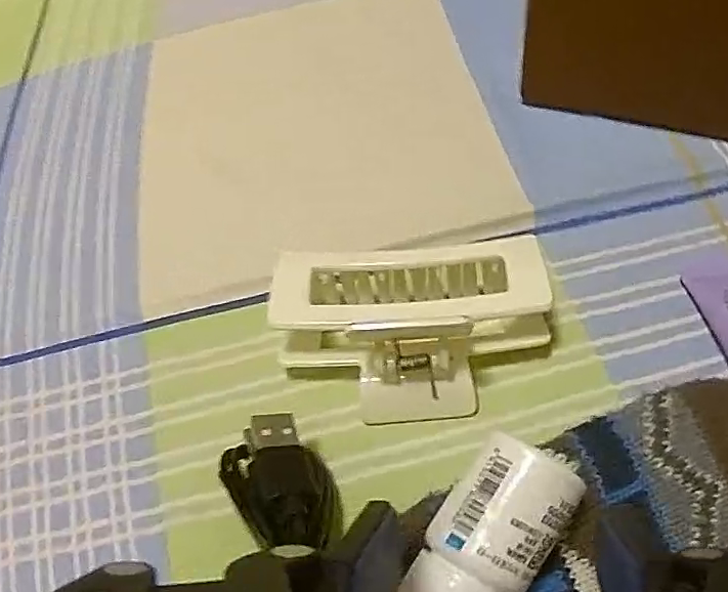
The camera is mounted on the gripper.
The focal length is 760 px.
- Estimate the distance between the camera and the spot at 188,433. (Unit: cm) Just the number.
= 23.6
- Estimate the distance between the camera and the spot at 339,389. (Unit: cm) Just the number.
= 24.1
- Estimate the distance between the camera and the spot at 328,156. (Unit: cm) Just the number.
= 30.1
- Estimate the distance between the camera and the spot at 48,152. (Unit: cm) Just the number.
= 32.1
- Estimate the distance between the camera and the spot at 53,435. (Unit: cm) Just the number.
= 24.0
